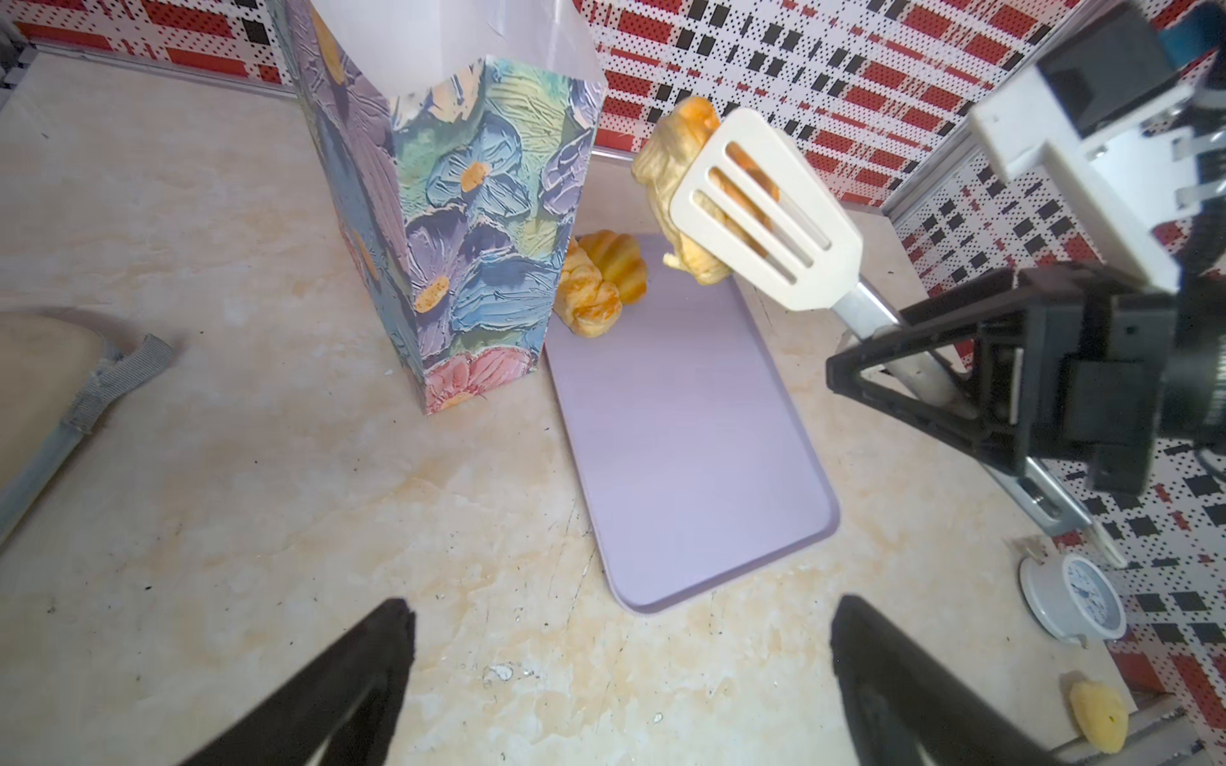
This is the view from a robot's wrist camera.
The small clock — how wide is it in reality?
A. 6.2 centimeters
B. 9.8 centimeters
Answer:
B.
Using depth, how far is the small clock @ x=1070, y=594 from the lilac tray @ x=709, y=493?
A. 24.4 centimeters
B. 68.5 centimeters
C. 40.9 centimeters
Answer:
C.
